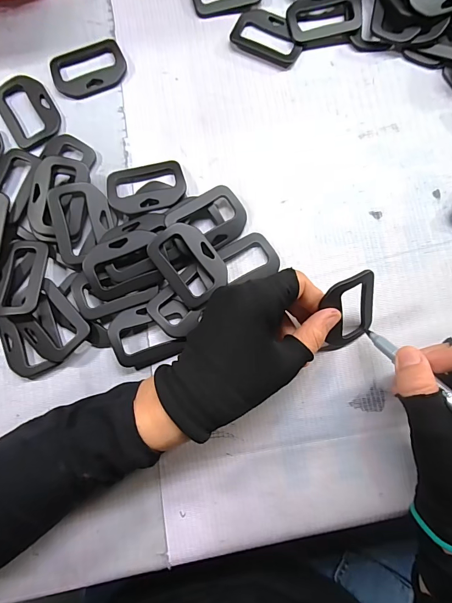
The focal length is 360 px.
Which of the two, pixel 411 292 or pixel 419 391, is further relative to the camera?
pixel 411 292

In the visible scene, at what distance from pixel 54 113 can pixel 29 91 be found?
2.7 centimetres

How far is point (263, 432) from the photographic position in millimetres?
260

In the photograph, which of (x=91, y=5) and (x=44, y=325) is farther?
(x=91, y=5)

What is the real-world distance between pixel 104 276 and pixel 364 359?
0.206 meters

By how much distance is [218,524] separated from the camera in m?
0.252

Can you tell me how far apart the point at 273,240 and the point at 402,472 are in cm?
19.7

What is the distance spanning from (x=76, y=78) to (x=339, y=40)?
0.226 meters

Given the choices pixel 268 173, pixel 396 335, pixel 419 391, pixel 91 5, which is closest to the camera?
pixel 419 391

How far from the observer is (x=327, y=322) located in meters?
0.230

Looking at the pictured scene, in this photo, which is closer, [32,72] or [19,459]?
[19,459]

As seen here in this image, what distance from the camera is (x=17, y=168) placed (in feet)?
0.987

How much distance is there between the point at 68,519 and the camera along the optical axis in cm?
25.5

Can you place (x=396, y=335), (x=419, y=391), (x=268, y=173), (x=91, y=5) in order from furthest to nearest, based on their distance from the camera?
1. (x=91, y=5)
2. (x=268, y=173)
3. (x=396, y=335)
4. (x=419, y=391)

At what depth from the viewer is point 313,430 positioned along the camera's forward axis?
260mm

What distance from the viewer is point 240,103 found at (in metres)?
0.307

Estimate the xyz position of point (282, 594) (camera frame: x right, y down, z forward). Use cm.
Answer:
(5.1, 26.4, 31.4)

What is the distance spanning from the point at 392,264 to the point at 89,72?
298 mm

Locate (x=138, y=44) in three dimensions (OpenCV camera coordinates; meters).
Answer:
(-0.075, -0.221, 0.319)

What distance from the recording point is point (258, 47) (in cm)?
31.2

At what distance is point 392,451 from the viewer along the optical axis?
0.829ft

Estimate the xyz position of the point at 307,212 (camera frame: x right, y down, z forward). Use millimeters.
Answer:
(66, -71, 288)

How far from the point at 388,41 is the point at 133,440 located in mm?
368
